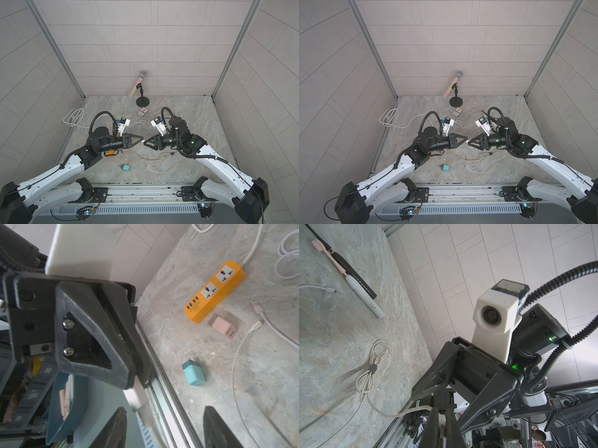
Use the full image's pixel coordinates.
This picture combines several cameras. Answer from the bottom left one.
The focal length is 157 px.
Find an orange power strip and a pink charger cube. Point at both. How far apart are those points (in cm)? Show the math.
Orange power strip: at (214, 291), depth ≈ 37.7 cm
Pink charger cube: at (222, 326), depth ≈ 32.0 cm
Offset across the image ≈ 7.8 cm
Depth offset = 37.7 − 32.0 = 5.7 cm
Total distance = √(offset across the image² + depth offset²) = √(7.8² + 5.7²) = 9.7 cm
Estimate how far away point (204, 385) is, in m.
0.345
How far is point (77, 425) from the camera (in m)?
0.643
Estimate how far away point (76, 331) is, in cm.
12.3
